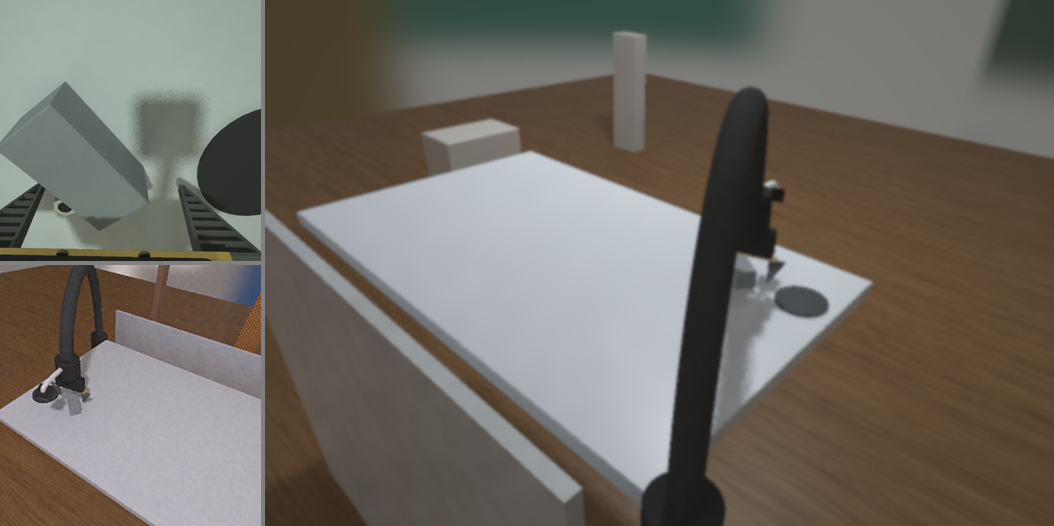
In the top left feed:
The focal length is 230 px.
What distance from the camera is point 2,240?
0.11m

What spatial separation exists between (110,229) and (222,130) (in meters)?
0.12

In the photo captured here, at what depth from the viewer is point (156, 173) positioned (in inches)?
6.58

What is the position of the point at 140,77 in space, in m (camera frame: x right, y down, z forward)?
(0.006, -0.030, 0.133)

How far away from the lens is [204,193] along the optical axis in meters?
0.17

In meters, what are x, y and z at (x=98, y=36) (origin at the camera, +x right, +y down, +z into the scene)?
(-0.017, -0.050, 0.121)

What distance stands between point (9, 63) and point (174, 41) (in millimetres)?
91

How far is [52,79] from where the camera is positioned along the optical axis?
131 millimetres

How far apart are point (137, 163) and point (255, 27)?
0.10 m

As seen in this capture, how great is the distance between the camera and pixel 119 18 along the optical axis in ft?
0.39

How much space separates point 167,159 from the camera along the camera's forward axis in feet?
0.53

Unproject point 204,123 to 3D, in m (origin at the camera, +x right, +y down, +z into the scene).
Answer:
(0.047, -0.005, 0.149)

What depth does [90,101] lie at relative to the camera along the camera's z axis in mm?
138

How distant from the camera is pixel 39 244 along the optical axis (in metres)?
0.20

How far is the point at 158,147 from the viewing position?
156mm
